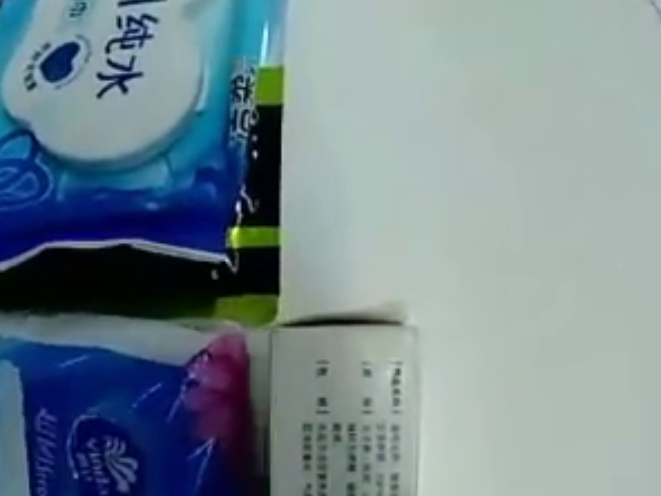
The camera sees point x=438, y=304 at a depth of 5.9 inches.
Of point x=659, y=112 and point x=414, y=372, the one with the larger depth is point x=659, y=112.
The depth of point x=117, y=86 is 4.9 inches.
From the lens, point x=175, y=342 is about 3.8 inches away.
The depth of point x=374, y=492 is 2.9 inches.
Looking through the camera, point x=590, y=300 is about 6.1 inches away.
